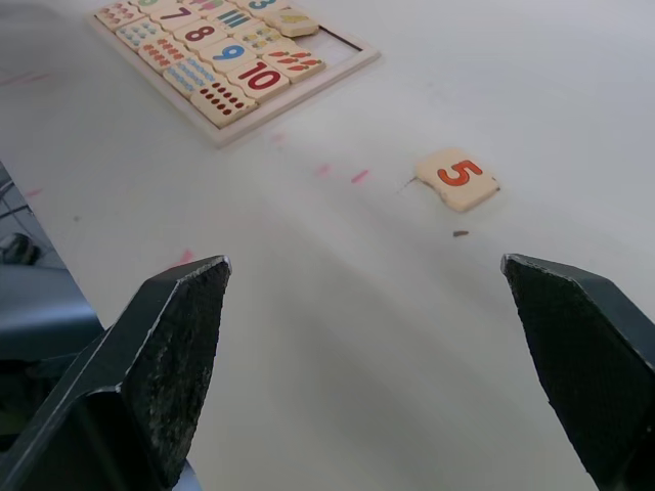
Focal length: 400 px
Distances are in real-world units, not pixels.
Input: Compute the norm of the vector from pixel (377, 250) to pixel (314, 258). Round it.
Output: 1 in
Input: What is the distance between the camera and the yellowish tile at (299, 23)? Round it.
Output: 11 in
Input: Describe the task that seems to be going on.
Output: A gripper seems to be placing loose number tiles into a wooden puzzle board.
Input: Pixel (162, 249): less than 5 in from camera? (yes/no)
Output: no
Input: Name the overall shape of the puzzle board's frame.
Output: Rectangular
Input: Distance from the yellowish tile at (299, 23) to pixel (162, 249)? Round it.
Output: 8 in
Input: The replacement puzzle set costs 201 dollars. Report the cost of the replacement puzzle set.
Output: The replacement puzzle set costs 201 dollars.
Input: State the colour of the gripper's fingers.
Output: Black
